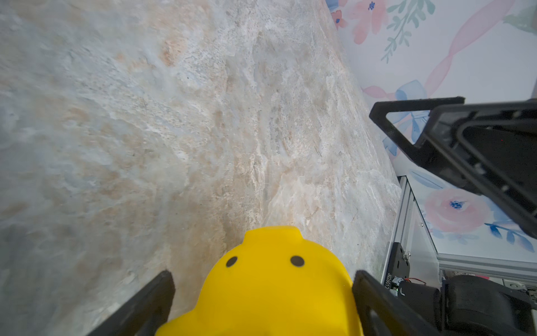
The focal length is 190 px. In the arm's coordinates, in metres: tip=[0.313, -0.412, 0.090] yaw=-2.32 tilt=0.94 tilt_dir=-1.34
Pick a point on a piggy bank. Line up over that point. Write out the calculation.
Piggy bank: pixel (275, 290)
Spot straight below the gripper: (264, 277)
Error right in the image: about -0.004 m
Error up in the image: about -0.002 m
Image right, in the arm's axes = (cos(yaw), sin(yaw)) = (cos(-2.32), sin(-2.32)) = (-0.681, -0.732)
Image up, in the arm's axes = (-sin(yaw), cos(yaw)) = (0.732, -0.681)
Move = error right * image right + error up * image up = -0.004 * (-0.681, -0.732) + (-0.002) * (0.732, -0.681) = (0.001, 0.004) m
New position = tip + move = (0.313, -0.412) + (0.001, 0.004) = (0.314, -0.408) m
Length of the move = sqrt(0.001^2 + 0.004^2) = 0.004 m
Already lined up (within 0.02 m)? 0.004 < 0.02, so yes
